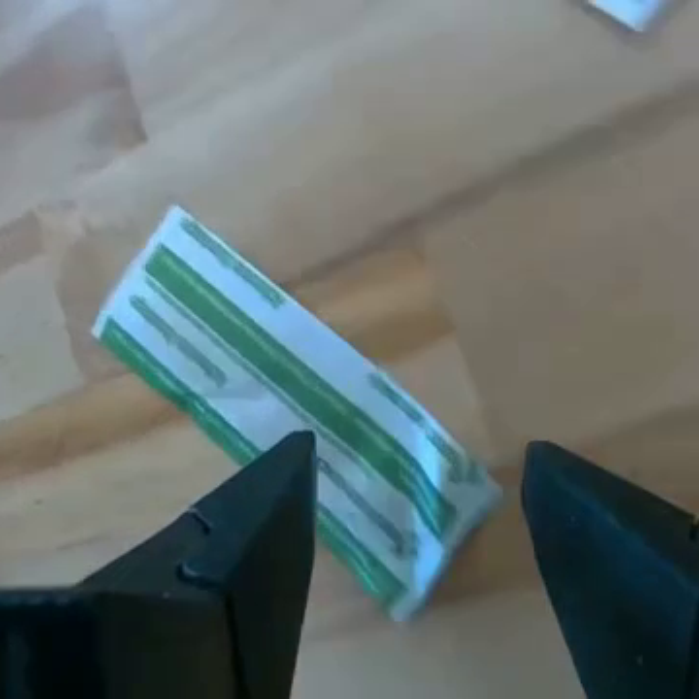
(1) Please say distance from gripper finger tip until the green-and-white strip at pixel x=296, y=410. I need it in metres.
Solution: 0.028
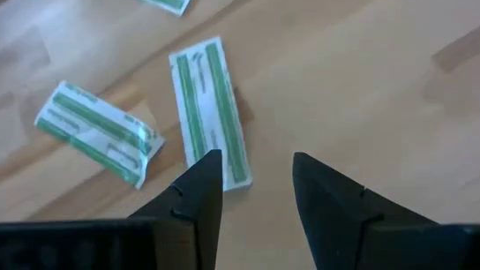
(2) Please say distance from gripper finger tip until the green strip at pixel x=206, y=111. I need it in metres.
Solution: 0.065
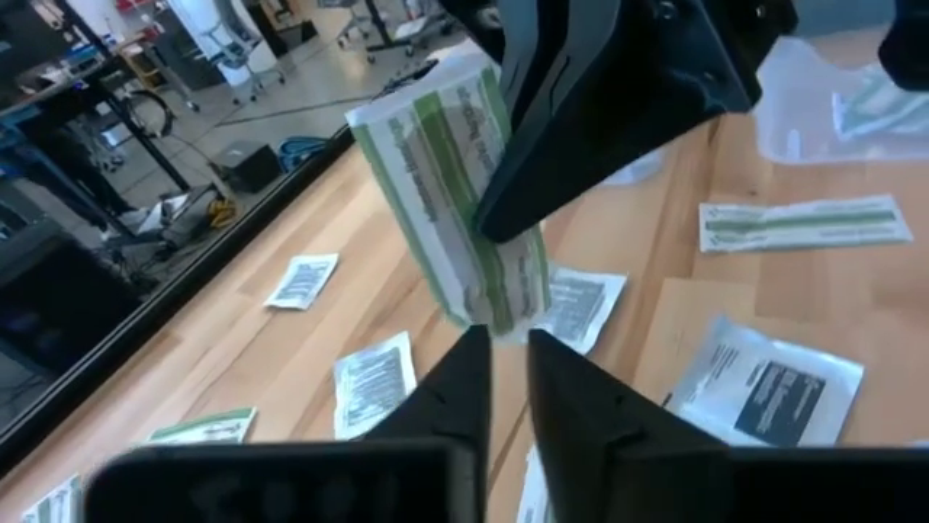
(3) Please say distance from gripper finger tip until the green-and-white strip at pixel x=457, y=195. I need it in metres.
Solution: 0.045
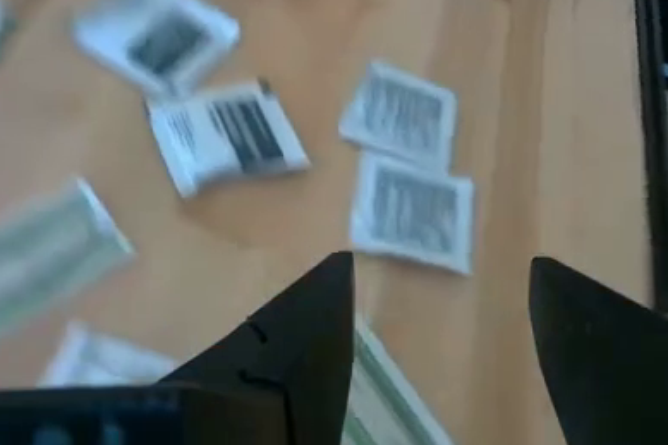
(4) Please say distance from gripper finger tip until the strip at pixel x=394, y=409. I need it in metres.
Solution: 0.125
